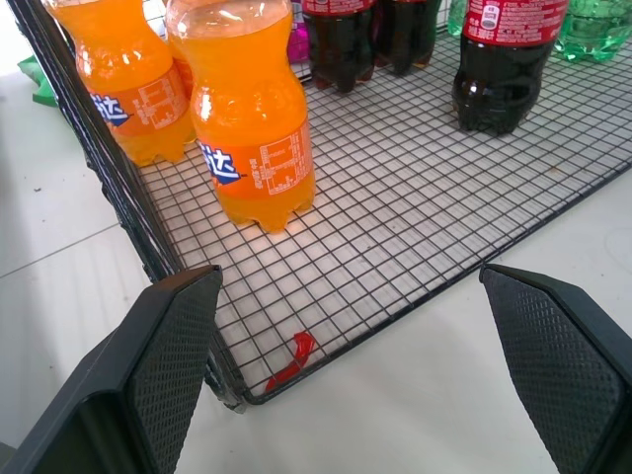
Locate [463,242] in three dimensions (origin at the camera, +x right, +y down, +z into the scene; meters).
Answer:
(0.085, 0.002, 0.223)

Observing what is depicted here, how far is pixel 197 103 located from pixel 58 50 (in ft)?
0.324

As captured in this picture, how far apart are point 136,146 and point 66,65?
0.628 feet

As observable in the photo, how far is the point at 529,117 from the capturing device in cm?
30.4

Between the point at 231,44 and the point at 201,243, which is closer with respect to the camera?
the point at 231,44

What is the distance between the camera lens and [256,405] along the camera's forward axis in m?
0.171

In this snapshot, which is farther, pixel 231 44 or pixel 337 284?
pixel 337 284

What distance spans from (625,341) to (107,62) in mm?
283

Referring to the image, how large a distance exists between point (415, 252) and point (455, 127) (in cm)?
13.7

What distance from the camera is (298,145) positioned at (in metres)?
0.212

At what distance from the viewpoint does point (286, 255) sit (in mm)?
231

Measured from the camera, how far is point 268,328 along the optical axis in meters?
0.198

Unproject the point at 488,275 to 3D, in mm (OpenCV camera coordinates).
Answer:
(45, 9, 101)

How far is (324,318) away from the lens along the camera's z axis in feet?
0.653

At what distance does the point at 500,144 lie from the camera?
28.3 centimetres

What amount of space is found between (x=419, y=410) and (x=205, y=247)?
15.4 centimetres

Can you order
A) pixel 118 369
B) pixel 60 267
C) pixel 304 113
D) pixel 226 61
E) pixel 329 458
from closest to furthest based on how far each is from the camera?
pixel 118 369 < pixel 329 458 < pixel 226 61 < pixel 304 113 < pixel 60 267

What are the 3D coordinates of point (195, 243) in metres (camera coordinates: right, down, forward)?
(-0.075, 0.003, 0.247)

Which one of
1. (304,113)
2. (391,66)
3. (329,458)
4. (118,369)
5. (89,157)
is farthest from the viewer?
(391,66)

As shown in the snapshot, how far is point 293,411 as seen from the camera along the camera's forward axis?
0.549 ft

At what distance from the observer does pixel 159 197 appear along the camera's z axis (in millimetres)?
280

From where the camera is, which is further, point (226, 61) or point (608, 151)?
point (608, 151)

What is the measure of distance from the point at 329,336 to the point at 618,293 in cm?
14.4
